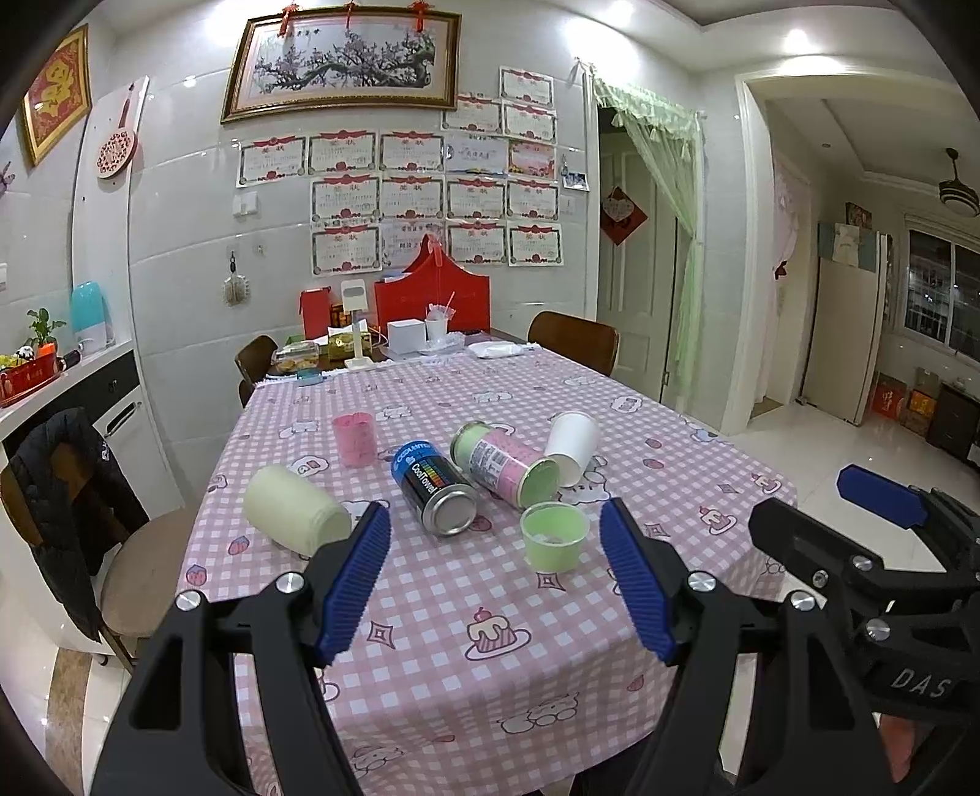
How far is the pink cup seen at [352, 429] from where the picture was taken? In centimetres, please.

about 47.6 centimetres

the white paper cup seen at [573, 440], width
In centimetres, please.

about 6.1 centimetres

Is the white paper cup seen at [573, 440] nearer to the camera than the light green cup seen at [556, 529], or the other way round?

the light green cup

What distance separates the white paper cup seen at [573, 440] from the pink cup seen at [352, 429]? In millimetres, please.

about 287 millimetres

